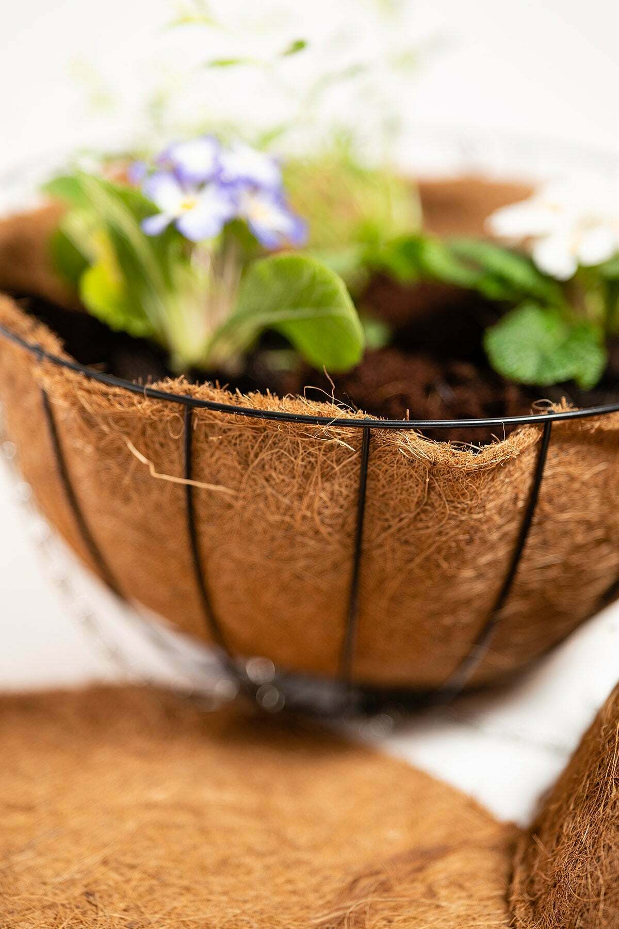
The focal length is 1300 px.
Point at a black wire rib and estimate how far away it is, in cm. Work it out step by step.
Location: (506, 585)
Edges: (450, 700), (550, 421)
Apparent span = √((550 − 450)² + (700 − 421)²) = 296 px
True span ≈ 11.9 cm
Distance = focal length × true span / apparent span = 1300 × 11.9 / 296 = 52.3 cm
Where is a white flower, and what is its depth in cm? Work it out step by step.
Location: (186, 207)
Edges: (145, 194), (232, 217)
Apparent span = √((232 − 145)² + (217 − 194)²) = 90 px
True span ≈ 3.4 cm
Distance = focal length × true span / apparent span = 1300 × 3.4 / 90 = 49.1 cm
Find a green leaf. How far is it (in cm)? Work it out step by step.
Location: (296, 312)
Edges: (239, 295), (363, 333)
Apparent span = √((363 − 239)² + (333 − 295)²) = 130 px
True span ≈ 4.8 cm
Distance = focal length × true span / apparent span = 1300 × 4.8 / 130 = 48.0 cm
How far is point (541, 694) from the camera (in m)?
0.565
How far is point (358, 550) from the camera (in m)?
0.467
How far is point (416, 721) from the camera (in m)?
0.585
